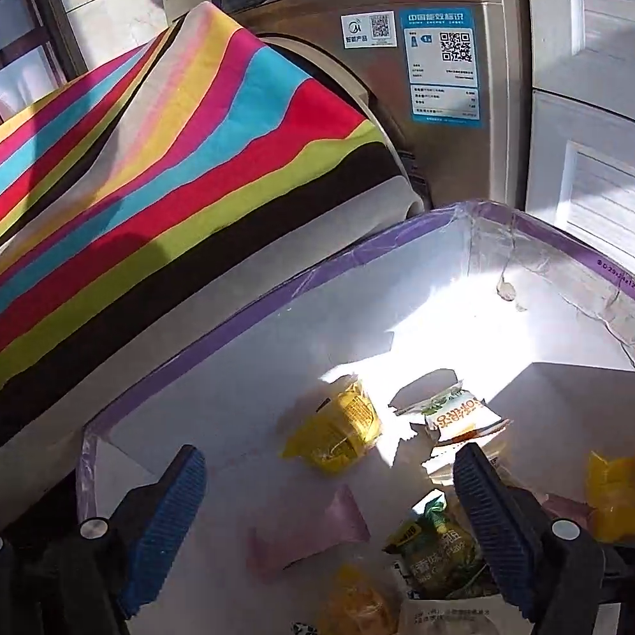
1. Sorting the yellow packet seen at column 340, row 433 and the green packet seen at column 439, row 551 by pixel x in descending order, which comes first, the green packet seen at column 439, row 551 or the yellow packet seen at column 340, row 433?
the green packet
2. In a left-right mirrored copy of this photo, which side shows the green packet seen at column 439, row 551, left or right?
left
3. Which has less clearance from the photo's top edge, the yellow packet seen at column 340, row 433 or the green packet seen at column 439, row 551?
the yellow packet
